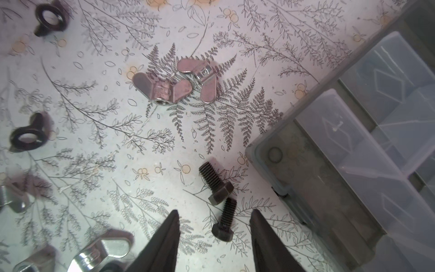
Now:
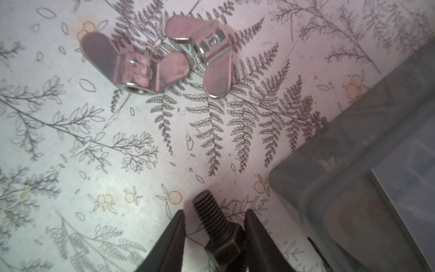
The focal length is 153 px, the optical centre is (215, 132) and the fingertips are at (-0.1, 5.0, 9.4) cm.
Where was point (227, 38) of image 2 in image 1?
[213, 69]
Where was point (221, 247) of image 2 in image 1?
[217, 191]
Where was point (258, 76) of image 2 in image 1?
[235, 89]
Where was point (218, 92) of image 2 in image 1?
[209, 100]
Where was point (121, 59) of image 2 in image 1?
[154, 86]
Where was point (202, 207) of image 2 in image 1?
[204, 171]
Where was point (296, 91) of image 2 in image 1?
[260, 97]
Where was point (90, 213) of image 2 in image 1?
[133, 181]
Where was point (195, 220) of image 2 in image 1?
[199, 184]
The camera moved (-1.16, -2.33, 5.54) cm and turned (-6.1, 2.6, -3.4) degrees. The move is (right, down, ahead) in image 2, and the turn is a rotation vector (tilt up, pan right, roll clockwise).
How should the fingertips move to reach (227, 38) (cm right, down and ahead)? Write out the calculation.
In image 1: (213, 69)
Lens distortion: small
Corrected for the turn = (213, 69) rotated by (6.1, -2.6, 3.4) degrees = (210, 49)
Parallax in x = 210 − 227 = -17 px
Pixels from centre = 210 − 215 = -5 px
Depth = (focal length × move right − pixels from centre × move ahead) ÷ parallax = (153 × (-1.16) − (-5) × 5.54) ÷ (-17) = (-177.48 − (-27.7)) ÷ (-17) = -149.78 ÷ (-17) = 8.8 cm
Right of the camera ≈ 0.7 cm
Down from the camera ≈ -5.0 cm
Offset = (right, down, depth) − fingertips = (0.7, -5.0, 8.8) − (-0.1, 5.0, 9.4) = (0.8, -10.0, -0.6) cm
Would closing now pinch that exact spot? no
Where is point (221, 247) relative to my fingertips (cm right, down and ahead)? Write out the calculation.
In image 1: (217, 191)
Lens distortion: small
Corrected for the turn = (217, 191) rotated by (6.1, -2.6, 3.4) degrees = (207, 173)
Parallax in y = 173 − 247 = -74 px
Pixels from centre = 173 − 132 = 41 px
Depth = (focal length × move down − pixels from centre × move ahead) ÷ parallax = (153 × (-2.33) − 41 × 5.54) ÷ (-74) = (-356.49 − 227.14) ÷ (-74) = -583.63 ÷ (-74) = 7.9 cm
Right of the camera ≈ 0.4 cm
Down from the camera ≈ 5.6 cm
Offset = (right, down, depth) − fingertips = (0.4, 5.6, 7.9) − (-0.1, 5.0, 9.4) = (0.5, 0.6, -1.5) cm
Would closing now pinch that exact spot? yes
